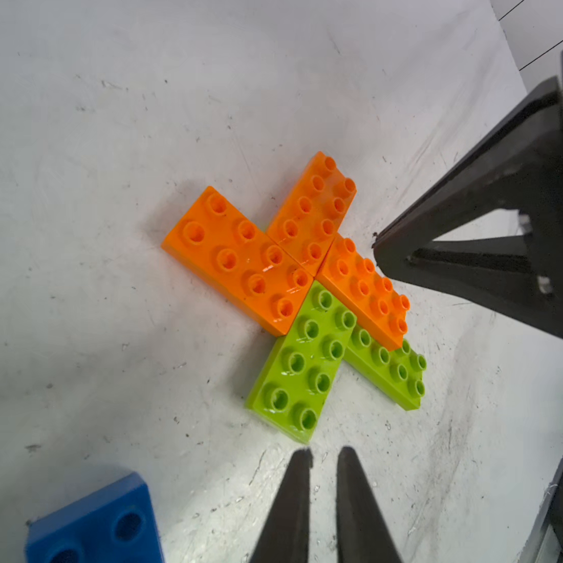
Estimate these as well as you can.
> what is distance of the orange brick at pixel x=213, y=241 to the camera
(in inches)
About 5.5 inches from the camera.
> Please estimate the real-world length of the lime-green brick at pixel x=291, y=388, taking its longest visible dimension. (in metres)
My estimate is 0.061 metres.
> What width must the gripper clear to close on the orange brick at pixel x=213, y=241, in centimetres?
Just about 3.1 centimetres.
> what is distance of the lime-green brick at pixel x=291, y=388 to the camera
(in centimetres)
14.8 centimetres.
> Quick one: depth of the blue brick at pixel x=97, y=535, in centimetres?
Maybe 10.1 centimetres.
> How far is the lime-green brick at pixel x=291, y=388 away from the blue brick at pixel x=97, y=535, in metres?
About 0.077 metres.
